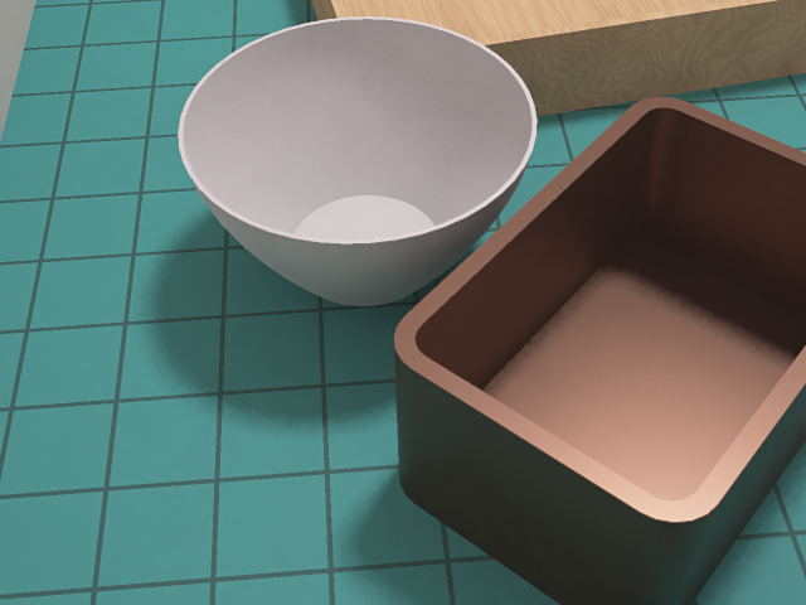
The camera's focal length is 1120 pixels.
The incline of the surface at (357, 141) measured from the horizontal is 58 degrees.
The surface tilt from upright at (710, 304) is 90 degrees.
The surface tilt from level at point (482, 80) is 72 degrees.
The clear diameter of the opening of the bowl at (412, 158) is 108 millimeters.
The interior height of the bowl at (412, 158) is 56 millimeters.
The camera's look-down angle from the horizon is 48 degrees.
